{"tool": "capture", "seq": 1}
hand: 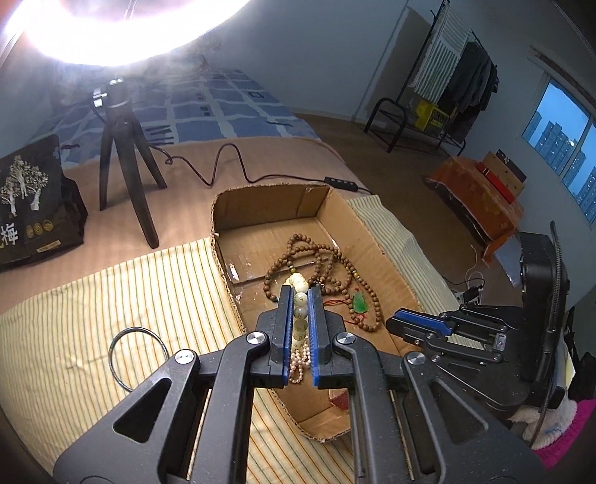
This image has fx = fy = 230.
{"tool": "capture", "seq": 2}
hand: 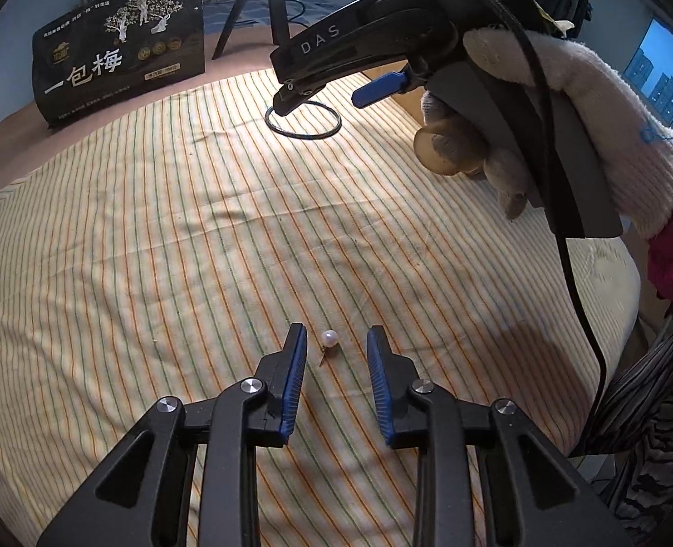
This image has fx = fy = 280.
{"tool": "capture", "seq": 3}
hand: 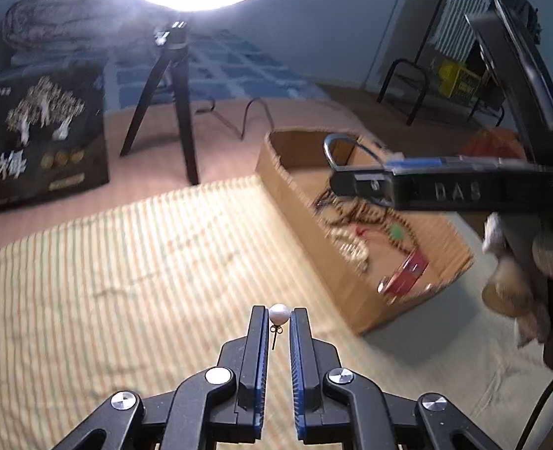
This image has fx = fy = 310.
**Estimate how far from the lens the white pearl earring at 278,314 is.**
Roughly 0.115 metres.

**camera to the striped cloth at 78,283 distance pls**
Roughly 0.235 metres.

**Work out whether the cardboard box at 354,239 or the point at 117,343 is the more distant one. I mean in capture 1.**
The cardboard box at 354,239.

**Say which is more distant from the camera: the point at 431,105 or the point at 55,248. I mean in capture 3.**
The point at 431,105.

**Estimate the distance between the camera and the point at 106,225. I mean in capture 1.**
Roughly 0.235 metres.

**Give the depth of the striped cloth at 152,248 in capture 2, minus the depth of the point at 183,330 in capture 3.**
-0.091 metres.

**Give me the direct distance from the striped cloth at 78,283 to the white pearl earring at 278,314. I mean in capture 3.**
Roughly 0.220 metres.

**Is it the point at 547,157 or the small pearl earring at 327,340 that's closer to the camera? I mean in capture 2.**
The point at 547,157.

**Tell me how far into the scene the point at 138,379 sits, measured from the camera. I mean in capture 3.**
Roughly 0.194 metres.

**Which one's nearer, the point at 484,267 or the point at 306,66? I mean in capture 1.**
The point at 484,267.

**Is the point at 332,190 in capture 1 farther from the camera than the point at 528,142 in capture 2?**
Yes.

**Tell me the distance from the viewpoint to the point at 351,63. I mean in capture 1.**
Roughly 1.406 metres.

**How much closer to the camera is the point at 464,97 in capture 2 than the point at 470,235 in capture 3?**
0.341 metres.

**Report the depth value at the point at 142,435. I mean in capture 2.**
Roughly 0.053 metres.

